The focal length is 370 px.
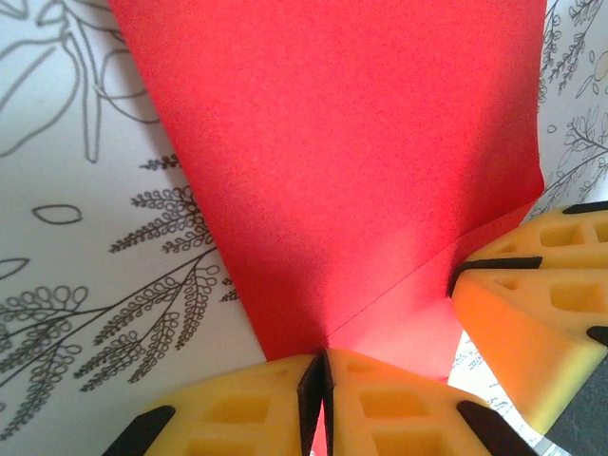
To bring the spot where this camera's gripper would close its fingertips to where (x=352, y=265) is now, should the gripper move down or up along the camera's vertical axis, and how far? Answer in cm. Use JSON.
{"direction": "up", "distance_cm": 2.6}

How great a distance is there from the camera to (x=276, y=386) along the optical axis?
0.229 ft

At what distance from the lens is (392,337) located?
0.10 metres

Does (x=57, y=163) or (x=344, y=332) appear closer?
(x=57, y=163)

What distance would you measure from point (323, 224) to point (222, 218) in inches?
0.86

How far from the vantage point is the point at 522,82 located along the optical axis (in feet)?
0.31

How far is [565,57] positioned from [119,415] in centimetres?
14.1

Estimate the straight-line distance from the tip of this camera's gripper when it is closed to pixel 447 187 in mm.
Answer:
56

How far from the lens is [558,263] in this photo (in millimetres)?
97

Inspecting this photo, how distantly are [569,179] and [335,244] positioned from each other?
0.11m

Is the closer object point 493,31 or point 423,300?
point 493,31

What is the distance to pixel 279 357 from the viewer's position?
0.272 feet

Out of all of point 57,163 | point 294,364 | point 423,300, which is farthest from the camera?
point 423,300

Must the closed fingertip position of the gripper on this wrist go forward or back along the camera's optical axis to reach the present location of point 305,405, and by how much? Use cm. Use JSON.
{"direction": "back", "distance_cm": 2.2}

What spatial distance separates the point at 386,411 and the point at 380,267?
0.03m

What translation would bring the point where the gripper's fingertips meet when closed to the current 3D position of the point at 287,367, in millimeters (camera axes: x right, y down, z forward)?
(-6, -5, -16)

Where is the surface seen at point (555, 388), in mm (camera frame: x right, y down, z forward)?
(55, 36, 82)

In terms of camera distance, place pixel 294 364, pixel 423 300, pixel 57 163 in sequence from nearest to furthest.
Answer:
pixel 57 163 < pixel 294 364 < pixel 423 300

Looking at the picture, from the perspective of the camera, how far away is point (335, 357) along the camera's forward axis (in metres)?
0.08

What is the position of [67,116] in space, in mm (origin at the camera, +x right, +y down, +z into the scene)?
(-31, -15, 48)

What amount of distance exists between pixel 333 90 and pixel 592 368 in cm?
7.6

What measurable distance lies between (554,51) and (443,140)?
0.05 m

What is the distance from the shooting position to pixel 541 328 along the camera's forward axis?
3.20 inches

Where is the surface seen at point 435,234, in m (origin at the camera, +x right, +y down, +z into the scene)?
(0.034, 0.001, 0.098)

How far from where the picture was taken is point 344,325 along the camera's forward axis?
0.299 feet

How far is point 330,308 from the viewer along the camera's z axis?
0.09m

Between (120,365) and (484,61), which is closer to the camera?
(120,365)
